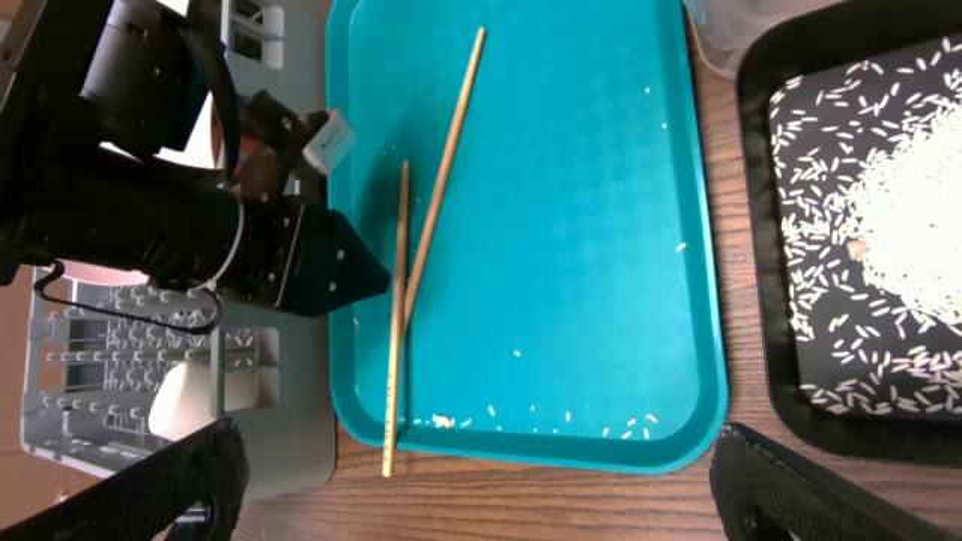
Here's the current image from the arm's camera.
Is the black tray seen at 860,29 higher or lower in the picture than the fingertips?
higher
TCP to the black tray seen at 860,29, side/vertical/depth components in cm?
16.6 to the right, 7.8 up, 16.5 forward
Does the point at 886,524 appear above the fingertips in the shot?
no
